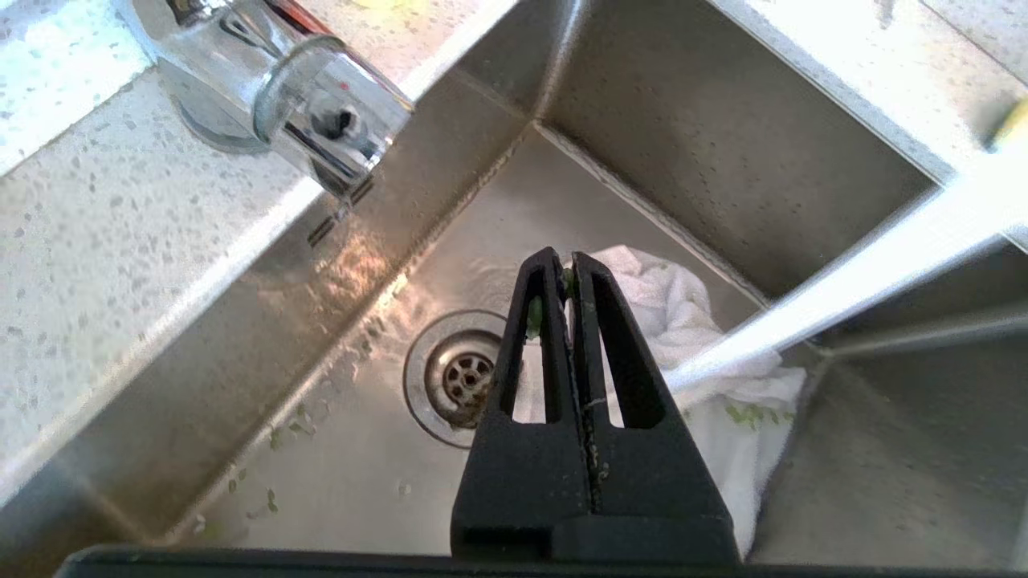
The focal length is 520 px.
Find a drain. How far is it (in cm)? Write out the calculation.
Position in the image: (447, 372)
Endpoints: (433, 435), (464, 311)
Apparent size = √((464 - 433)² + (435 - 311)²) = 128 px
Real size ≈ 11.0 cm
Depth = focal length × real size / apparent size = 520 × 11.0 / 128 = 44.7 cm
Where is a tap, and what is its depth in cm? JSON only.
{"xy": [276, 91], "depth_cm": 17.6}
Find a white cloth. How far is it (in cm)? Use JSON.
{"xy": [736, 418], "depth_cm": 48.1}
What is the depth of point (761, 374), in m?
0.495
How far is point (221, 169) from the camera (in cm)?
24.6
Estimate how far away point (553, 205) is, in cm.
51.3
